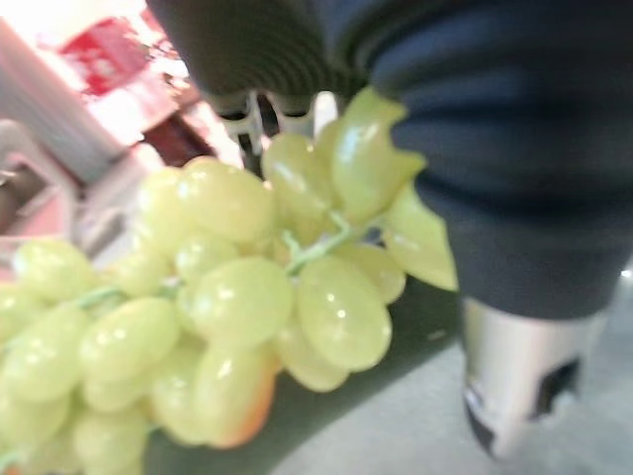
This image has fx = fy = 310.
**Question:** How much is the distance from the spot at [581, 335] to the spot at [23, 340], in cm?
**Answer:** 15.8 cm

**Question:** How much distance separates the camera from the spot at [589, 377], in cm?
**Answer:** 11.1 cm

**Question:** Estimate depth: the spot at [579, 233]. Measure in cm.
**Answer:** 4.9 cm

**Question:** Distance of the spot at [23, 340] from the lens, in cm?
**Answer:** 10.2 cm

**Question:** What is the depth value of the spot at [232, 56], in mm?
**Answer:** 75 mm

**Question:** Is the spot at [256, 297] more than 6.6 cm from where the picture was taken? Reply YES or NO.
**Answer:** YES

